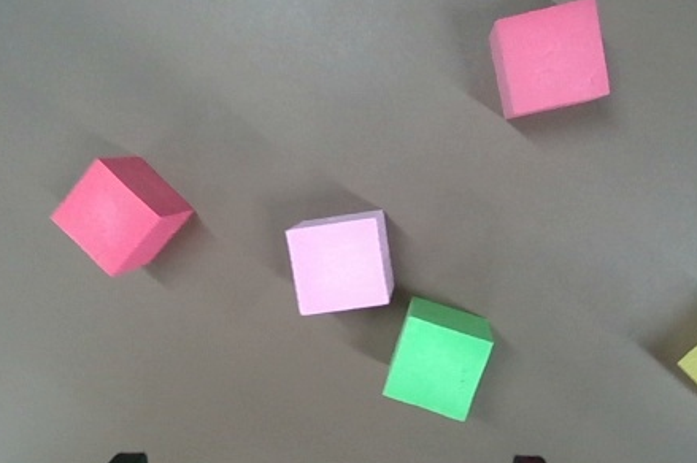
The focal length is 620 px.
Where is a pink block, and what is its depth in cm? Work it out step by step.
Pixel: (545, 49)
Endpoints: (539, 10), (561, 107)
Size in the image = √((561 − 539)² + (107 − 10)²) = 99 px
Physical size ≈ 6.0 cm
Depth = focal length × physical size / size in the image = 620 × 6.0 / 99 = 37.6 cm
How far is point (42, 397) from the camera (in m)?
0.537
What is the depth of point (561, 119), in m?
0.441
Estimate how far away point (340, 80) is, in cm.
45.5
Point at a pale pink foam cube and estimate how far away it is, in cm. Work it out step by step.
Pixel: (340, 259)
Endpoints: (334, 218), (347, 309)
Size in the image = √((347 − 334)² + (309 − 218)²) = 92 px
Physical size ≈ 6.3 cm
Depth = focal length × physical size / size in the image = 620 × 6.3 / 92 = 42.5 cm
